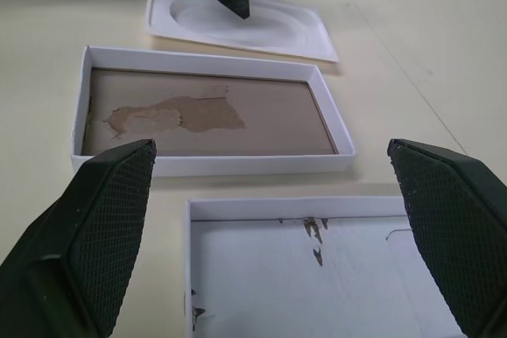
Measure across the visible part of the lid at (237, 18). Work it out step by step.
Actual size: about 17.1 cm
Opposite edges: (147, 4), (328, 34)
Size in pixels = sqrt((328 - 147)^2 + (34 - 4)^2) = 183 px
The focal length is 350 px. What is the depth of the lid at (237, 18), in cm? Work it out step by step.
Distance = focal length * actual size / size in pixels = 350 * 17.1 / 183 = 32.7 cm
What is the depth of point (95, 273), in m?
0.063
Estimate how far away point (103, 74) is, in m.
0.246
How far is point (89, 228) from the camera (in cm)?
6.2
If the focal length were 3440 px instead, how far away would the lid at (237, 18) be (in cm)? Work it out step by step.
Distance = focal length * actual size / size in pixels = 3440 * 17.1 / 183 = 321.4 cm
